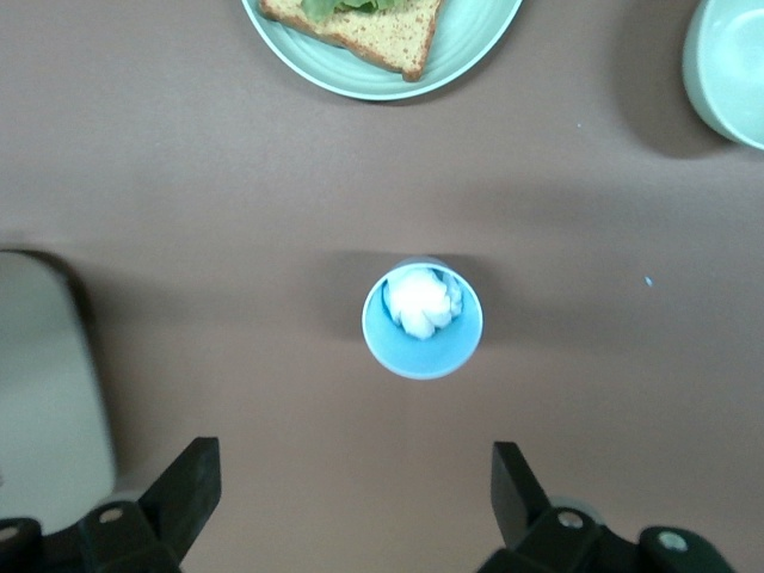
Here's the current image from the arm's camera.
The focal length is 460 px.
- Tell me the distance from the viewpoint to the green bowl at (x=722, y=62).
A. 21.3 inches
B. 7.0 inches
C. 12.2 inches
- C
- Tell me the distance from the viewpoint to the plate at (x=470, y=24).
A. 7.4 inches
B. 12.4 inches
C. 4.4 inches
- B
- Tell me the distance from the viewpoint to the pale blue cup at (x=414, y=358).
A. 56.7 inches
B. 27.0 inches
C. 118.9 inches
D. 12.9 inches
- D
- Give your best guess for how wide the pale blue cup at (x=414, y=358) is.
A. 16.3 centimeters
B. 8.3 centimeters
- B
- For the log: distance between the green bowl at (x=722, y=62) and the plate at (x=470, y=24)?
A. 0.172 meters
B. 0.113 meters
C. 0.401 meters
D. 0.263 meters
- A
